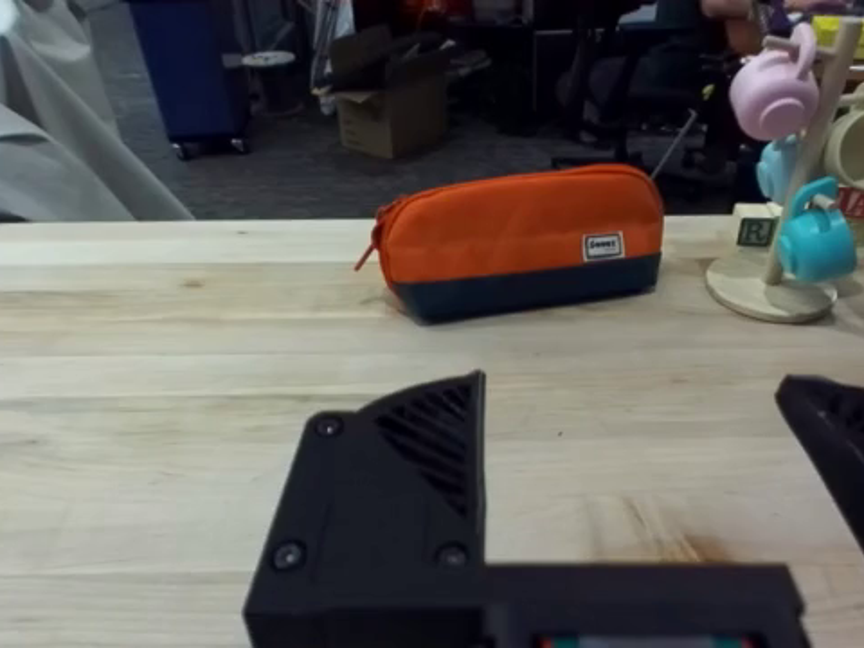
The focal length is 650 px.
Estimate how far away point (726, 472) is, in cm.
39.1
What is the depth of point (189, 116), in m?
3.269
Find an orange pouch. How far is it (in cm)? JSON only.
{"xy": [535, 240], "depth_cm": 51.0}
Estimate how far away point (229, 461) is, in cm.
40.3
